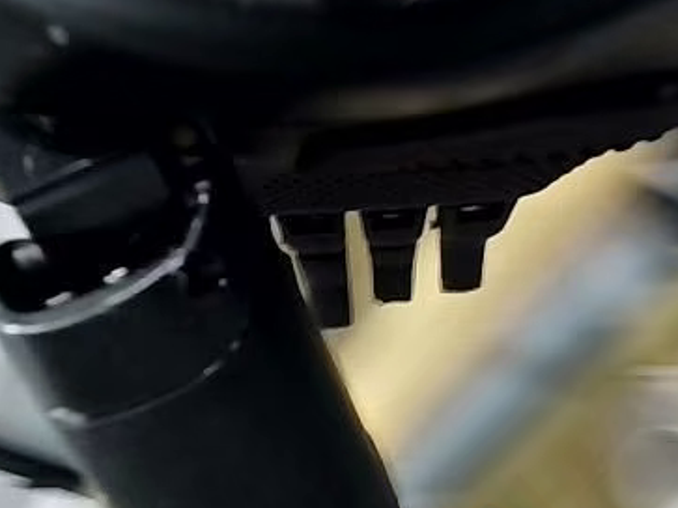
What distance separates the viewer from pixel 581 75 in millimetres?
55

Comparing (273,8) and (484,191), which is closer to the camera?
(273,8)

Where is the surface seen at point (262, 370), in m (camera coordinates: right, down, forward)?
(-0.008, 0.013, 0.061)

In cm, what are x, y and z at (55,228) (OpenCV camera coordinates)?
(-3.0, -0.3, 6.1)

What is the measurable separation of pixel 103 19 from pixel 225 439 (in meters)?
0.042

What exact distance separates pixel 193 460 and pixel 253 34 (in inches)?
1.76

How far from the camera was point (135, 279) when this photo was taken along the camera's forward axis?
0.192 ft

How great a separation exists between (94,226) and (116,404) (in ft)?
0.063

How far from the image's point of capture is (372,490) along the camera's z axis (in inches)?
2.92

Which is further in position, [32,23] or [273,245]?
[273,245]

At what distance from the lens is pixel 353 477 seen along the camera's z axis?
7.0 cm

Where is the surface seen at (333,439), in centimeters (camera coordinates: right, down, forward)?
(-0.1, 2.3, 6.8)

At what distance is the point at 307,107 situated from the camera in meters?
0.057

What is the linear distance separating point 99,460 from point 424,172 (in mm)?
53

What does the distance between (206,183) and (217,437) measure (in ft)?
0.093

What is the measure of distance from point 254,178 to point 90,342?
1.08 inches

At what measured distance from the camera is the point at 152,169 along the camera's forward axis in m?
0.059

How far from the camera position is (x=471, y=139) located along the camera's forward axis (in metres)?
0.065

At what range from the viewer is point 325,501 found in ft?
0.221

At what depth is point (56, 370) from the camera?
5.9cm
